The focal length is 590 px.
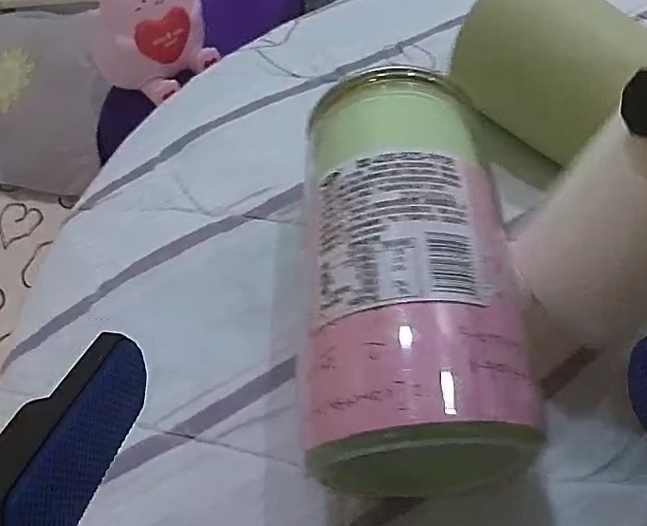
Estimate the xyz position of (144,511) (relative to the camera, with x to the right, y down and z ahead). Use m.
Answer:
(-0.057, 0.079, 0.167)

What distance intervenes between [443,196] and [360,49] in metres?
0.173

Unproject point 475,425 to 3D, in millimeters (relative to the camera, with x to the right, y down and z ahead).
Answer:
(32, 36, 122)

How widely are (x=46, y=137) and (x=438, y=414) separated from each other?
817 mm

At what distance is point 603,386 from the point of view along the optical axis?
0.584 feet

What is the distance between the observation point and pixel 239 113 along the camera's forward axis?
0.904 ft

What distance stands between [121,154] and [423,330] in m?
0.197

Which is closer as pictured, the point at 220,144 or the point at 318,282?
the point at 318,282

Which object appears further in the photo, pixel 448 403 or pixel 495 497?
pixel 495 497

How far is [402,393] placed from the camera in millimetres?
126

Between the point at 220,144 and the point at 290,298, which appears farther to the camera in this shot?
the point at 220,144

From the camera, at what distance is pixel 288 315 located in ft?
0.679

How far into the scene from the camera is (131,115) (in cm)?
51.4

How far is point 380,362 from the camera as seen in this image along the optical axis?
132mm

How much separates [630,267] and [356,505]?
0.105m

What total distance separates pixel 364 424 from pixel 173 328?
0.338 feet

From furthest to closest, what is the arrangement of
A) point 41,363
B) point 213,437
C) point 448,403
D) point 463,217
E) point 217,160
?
1. point 217,160
2. point 41,363
3. point 213,437
4. point 463,217
5. point 448,403

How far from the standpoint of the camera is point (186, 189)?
24.7 cm

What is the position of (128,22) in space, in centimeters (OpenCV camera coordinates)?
(-17.3, -20.0, 45.4)

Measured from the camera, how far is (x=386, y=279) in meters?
0.143

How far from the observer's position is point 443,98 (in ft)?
0.615

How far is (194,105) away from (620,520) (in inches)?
10.22

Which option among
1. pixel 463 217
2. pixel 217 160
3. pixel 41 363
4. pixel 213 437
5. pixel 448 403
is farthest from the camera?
pixel 217 160
